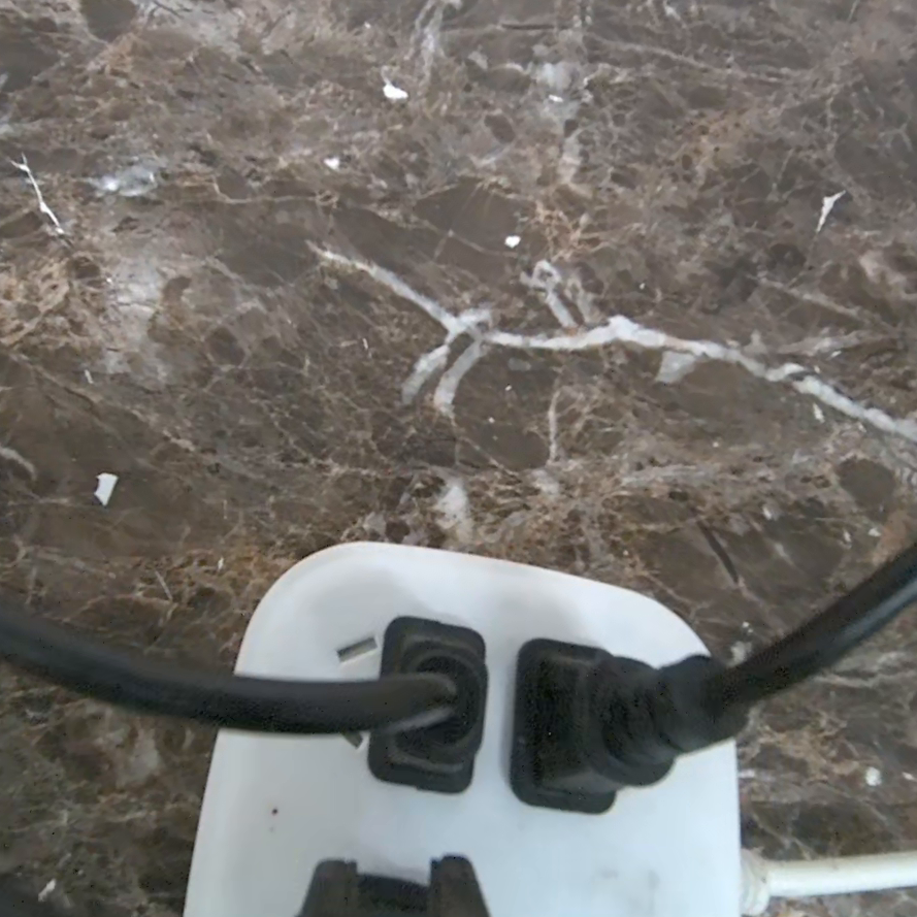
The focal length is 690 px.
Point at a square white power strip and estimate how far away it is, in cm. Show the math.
Pixel: (616, 907)
Endpoints: (209, 783), (739, 881)
Size in the image = √((739 − 209)² + (881 − 783)²) = 539 px
Physical size ≈ 9.4 cm
Distance from the camera = focal length × physical size ÷ size in the image = 690 × 9.4 ÷ 539 = 12.0 cm
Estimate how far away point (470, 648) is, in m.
0.124
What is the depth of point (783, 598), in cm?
17.4
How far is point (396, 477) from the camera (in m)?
0.172
